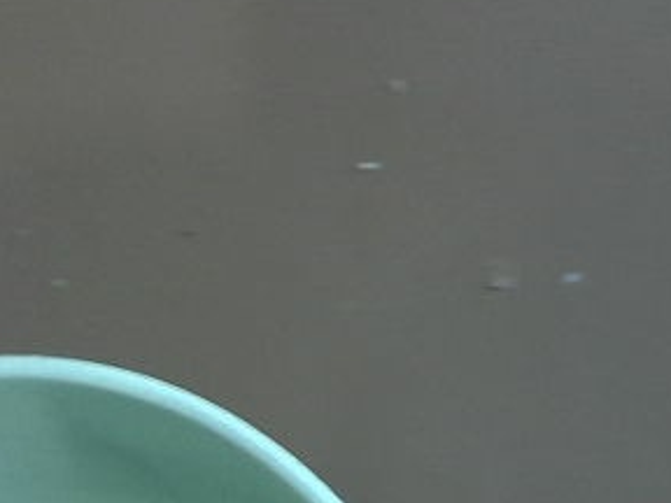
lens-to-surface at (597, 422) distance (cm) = 22.7
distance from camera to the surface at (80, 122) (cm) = 25.3
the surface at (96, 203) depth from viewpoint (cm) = 25.3
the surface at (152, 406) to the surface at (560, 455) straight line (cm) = 9.0
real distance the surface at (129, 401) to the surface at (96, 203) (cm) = 7.6
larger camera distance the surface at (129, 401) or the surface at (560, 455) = surface at (560, 455)
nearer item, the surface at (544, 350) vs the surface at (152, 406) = surface at (152, 406)
